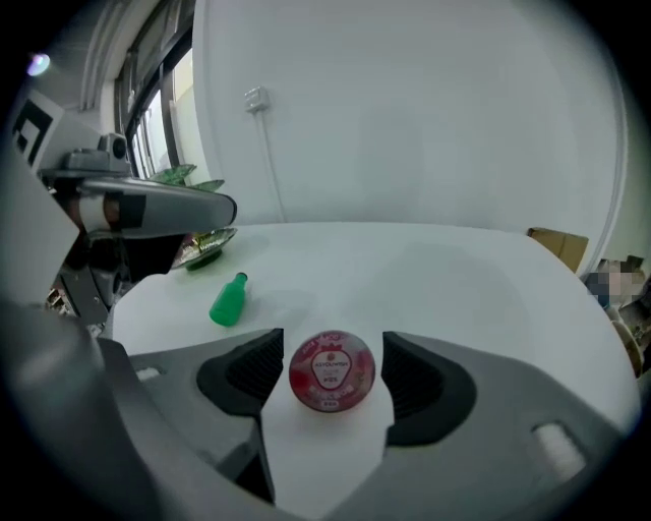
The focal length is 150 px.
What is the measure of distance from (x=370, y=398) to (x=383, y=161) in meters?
0.553

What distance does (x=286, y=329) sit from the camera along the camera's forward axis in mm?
169

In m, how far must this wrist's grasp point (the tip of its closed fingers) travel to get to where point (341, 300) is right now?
0.093

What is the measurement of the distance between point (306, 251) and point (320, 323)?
0.183 metres

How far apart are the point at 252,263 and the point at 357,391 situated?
0.320 m

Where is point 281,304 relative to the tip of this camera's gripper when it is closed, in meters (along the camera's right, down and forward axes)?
(-0.059, 0.013, 0.098)

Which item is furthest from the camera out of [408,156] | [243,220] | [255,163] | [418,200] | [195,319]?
[243,220]

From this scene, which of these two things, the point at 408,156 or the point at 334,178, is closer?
the point at 408,156

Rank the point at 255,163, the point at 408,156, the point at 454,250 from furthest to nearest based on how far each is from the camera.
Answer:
the point at 255,163 → the point at 408,156 → the point at 454,250

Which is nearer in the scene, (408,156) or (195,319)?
(195,319)

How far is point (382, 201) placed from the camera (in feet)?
1.626

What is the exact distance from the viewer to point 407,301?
17.6 centimetres

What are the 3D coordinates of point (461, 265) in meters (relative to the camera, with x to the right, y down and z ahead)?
(0.222, 0.013, 0.211)

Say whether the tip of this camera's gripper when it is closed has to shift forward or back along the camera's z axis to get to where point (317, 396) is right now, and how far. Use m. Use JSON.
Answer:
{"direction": "back", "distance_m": 0.044}

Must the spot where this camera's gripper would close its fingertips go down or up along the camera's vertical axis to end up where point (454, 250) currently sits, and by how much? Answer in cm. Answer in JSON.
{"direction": "up", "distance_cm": 6.5}

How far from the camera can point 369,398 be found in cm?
9.5

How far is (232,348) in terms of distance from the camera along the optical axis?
57 mm

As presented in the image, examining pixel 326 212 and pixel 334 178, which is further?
pixel 326 212

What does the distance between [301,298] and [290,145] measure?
0.548 meters

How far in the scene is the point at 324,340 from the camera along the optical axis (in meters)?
0.087

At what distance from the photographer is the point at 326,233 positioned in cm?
39.6

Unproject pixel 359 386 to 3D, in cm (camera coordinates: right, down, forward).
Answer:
(1.6, 6.6, 6.4)

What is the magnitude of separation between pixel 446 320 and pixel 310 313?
0.160 m

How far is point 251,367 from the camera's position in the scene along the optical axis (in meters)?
0.058

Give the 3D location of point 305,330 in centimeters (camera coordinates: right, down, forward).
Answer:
(-2.6, 8.4, 16.5)

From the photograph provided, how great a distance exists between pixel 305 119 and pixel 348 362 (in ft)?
2.079

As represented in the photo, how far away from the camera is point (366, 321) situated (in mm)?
164
